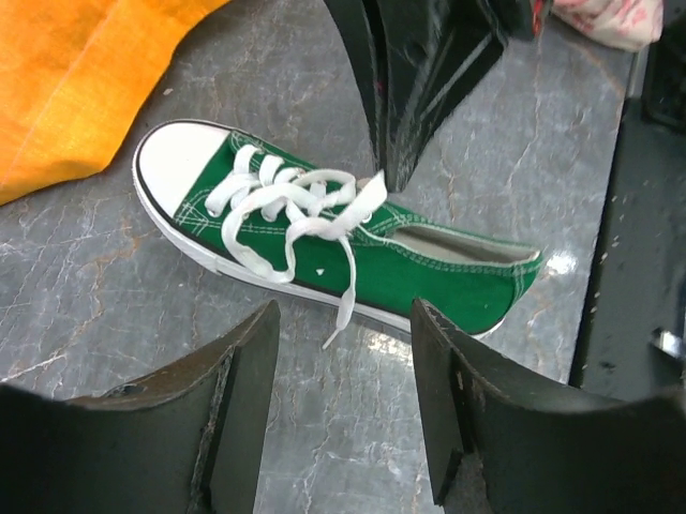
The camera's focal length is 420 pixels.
Identify the one nearer the gripper fingertips: the white toe cap located at column 177, row 149 or the green canvas sneaker located at column 274, row 222. green canvas sneaker
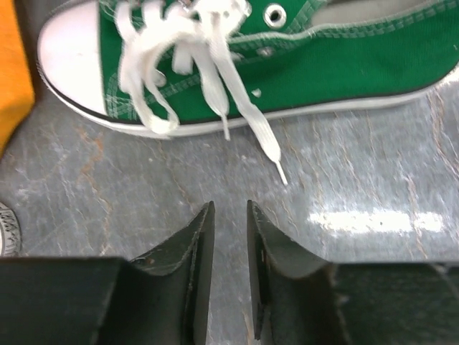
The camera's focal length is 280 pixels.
Identify the one nearer the gripper fingertips: the shoe located at column 366, row 47 or the white toe cap located at column 69, row 59. shoe
